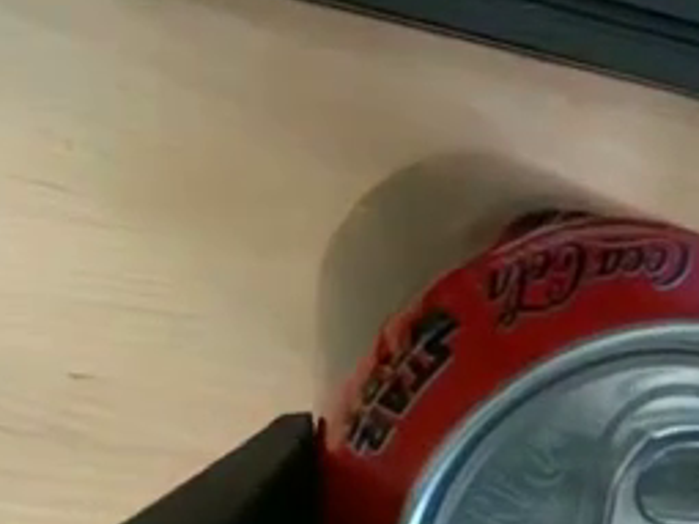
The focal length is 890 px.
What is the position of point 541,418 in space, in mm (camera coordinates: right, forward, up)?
(17, 79, -14)

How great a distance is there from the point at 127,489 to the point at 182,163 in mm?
73

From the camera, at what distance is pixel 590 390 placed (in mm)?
78

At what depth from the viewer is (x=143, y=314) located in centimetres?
19.7

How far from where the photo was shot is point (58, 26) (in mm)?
185

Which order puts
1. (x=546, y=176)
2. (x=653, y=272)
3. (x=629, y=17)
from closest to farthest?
(x=653, y=272) → (x=629, y=17) → (x=546, y=176)

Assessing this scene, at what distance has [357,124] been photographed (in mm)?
190

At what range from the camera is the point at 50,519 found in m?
0.21

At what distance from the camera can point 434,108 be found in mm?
190

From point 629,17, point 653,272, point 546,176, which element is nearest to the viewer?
point 653,272

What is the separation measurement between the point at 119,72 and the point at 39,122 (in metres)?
0.02

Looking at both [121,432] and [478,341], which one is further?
[121,432]

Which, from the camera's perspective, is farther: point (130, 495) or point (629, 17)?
point (130, 495)

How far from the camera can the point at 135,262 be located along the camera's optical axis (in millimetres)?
195

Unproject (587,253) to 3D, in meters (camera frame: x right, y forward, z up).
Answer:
(0.023, 0.086, 0.001)

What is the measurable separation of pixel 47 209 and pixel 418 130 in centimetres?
7.6

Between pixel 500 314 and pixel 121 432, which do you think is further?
pixel 121 432

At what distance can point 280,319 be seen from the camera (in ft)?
0.65

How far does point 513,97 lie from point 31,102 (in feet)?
0.31

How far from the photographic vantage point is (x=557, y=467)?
0.08m

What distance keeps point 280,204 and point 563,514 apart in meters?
0.12

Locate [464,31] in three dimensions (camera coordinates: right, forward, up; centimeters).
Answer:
(2.3, 17.7, 4.5)

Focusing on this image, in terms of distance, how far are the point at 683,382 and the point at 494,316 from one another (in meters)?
0.02
